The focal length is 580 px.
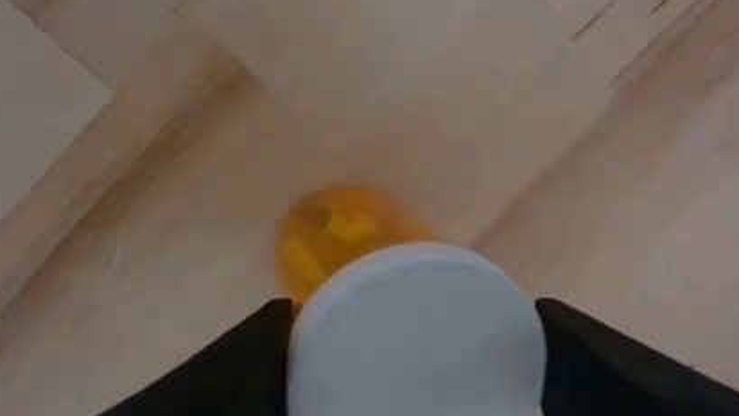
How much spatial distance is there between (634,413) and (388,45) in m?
0.104

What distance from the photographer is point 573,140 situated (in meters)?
0.161

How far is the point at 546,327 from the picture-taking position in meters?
0.096

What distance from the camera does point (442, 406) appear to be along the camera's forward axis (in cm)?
9.7

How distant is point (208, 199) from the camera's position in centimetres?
14.7

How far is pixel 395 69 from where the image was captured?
0.148m

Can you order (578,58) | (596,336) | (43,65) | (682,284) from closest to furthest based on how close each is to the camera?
(596,336) → (43,65) → (578,58) → (682,284)

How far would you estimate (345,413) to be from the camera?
9.5cm

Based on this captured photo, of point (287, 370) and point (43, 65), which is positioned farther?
point (43, 65)

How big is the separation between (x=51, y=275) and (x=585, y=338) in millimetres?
127

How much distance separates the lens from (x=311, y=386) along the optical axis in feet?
0.306

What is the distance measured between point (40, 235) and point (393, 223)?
0.088 m

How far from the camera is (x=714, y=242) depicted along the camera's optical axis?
17.8 cm

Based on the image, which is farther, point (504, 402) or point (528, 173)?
point (528, 173)

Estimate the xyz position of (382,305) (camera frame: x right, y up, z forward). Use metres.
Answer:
(0.002, -0.016, 0.093)

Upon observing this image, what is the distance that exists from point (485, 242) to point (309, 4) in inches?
3.09

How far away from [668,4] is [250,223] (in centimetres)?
12.5

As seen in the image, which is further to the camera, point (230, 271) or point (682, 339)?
point (682, 339)

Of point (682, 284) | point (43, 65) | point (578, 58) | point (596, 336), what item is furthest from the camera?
point (682, 284)

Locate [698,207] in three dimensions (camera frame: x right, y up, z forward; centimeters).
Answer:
(9.8, 0.0, 17.4)

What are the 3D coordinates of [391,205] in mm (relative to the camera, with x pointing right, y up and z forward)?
(6, 1, 156)

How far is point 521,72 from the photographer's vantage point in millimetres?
154

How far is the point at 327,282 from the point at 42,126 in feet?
0.286
